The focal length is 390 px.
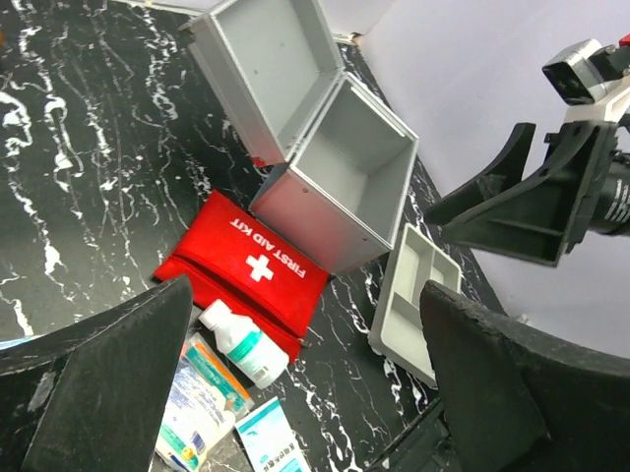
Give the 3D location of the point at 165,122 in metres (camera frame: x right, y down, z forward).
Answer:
(-0.184, -0.151, 0.497)

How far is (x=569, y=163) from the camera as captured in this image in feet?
0.833

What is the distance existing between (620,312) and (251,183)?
69.7cm

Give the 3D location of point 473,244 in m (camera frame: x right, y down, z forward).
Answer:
(0.123, 0.004, 0.285)

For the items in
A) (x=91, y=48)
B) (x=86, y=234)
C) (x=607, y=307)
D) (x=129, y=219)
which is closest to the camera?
(x=86, y=234)

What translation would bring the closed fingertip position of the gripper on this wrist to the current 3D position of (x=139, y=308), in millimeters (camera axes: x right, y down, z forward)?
(-45, 1, -42)

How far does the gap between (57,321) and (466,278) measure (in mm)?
677

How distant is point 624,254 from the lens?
0.649 metres

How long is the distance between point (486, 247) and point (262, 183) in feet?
1.118

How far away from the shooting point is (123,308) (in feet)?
0.354

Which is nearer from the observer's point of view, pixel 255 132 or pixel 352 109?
pixel 255 132

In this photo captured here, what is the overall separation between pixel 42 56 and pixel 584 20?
0.811 m

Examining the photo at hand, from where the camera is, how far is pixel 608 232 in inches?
11.64

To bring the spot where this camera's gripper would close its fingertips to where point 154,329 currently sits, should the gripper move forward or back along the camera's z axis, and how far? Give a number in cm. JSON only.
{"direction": "back", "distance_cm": 3.5}

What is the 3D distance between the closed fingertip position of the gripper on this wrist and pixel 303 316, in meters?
0.328

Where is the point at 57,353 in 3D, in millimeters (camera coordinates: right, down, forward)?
(-50, 23, 76)

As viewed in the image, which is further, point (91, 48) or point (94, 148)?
point (91, 48)

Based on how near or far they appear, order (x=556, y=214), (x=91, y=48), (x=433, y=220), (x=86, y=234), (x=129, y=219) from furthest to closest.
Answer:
(x=91, y=48) → (x=129, y=219) → (x=86, y=234) → (x=433, y=220) → (x=556, y=214)

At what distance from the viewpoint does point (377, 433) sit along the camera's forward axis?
485 millimetres

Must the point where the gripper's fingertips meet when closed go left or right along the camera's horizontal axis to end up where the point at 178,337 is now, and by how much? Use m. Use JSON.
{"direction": "left", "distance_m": 0.044}

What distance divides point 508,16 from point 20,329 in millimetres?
886

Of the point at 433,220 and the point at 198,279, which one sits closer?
the point at 433,220

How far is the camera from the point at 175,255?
0.410 meters

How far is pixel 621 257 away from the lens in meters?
0.674

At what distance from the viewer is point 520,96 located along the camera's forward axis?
72.9 cm

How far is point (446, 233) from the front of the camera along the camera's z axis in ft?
0.938

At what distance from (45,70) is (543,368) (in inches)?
21.27
